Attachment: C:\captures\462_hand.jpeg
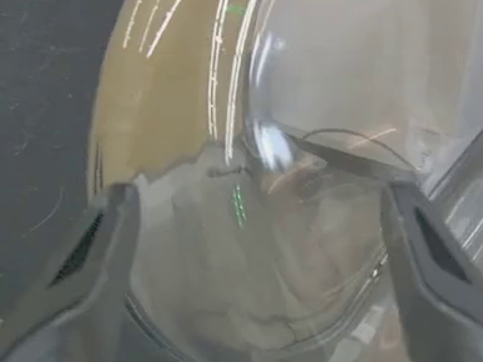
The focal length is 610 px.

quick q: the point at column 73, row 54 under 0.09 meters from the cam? Nope
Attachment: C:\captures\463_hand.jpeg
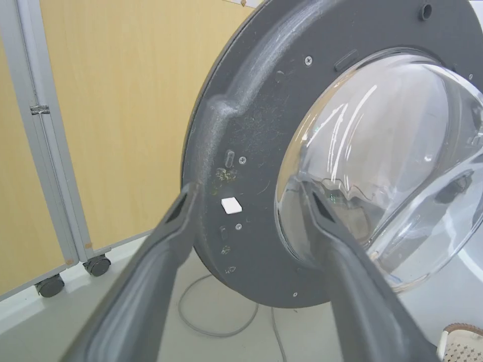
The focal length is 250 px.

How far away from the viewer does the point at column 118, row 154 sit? Approx. 0.669 meters
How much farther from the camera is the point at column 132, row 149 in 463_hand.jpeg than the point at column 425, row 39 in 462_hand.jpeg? 0.464 meters
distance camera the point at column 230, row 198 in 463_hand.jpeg Approx. 0.247 meters
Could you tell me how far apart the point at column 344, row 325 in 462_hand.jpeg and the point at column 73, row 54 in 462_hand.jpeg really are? Approx. 0.136 meters
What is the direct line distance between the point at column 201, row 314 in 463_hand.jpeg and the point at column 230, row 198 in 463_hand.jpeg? Approx. 0.535 meters
